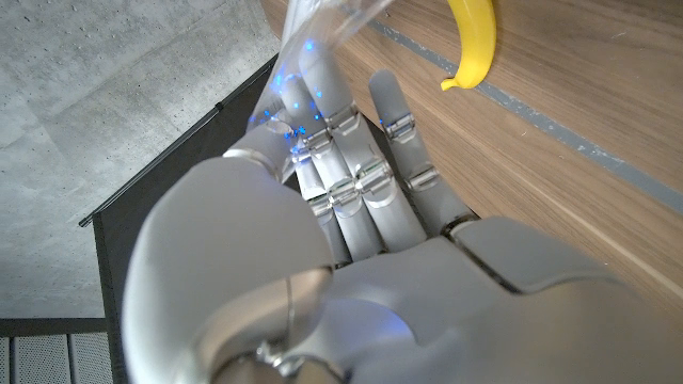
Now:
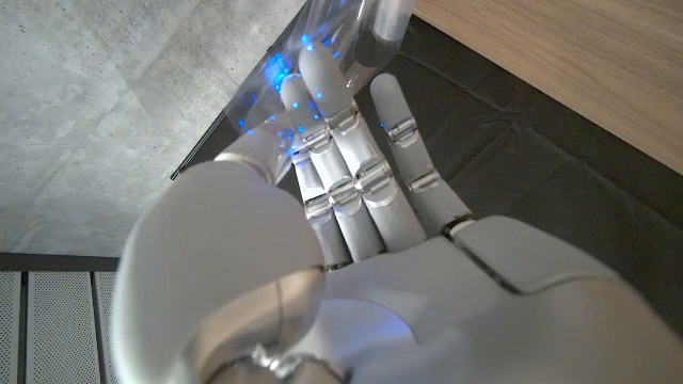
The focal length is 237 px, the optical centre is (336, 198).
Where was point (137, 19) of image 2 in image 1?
[64, 59]
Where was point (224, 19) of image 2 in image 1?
[171, 72]
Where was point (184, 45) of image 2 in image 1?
[120, 89]
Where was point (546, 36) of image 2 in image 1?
[442, 148]
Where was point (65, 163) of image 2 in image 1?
out of view
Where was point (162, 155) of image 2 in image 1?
[73, 196]
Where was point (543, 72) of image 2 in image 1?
[443, 172]
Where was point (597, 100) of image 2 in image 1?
[479, 202]
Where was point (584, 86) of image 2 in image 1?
[469, 190]
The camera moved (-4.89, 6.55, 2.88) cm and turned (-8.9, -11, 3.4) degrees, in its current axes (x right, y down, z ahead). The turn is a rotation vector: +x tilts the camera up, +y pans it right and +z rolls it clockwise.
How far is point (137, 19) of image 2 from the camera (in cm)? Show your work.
Same point in image 1: (64, 59)
Lens distortion: small, but non-square pixels can throw off triangulation
Depth by eye ≈ 69.9 cm
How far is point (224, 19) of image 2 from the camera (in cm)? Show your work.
Same point in image 1: (171, 72)
Lens distortion: small, but non-square pixels can throw off triangulation
Depth by eye ≈ 82.0 cm
